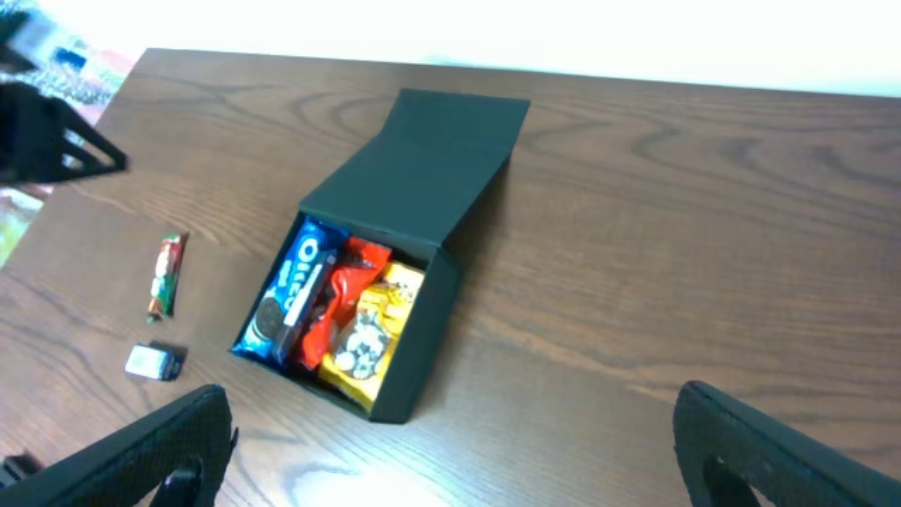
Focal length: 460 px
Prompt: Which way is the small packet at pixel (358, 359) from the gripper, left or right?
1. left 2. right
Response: 1

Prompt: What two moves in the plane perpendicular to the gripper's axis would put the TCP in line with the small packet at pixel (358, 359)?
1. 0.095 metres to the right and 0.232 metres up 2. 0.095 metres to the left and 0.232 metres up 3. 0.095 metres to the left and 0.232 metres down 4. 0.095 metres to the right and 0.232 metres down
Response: 3

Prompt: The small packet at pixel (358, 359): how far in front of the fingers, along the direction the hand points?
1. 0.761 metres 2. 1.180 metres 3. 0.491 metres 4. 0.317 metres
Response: 4

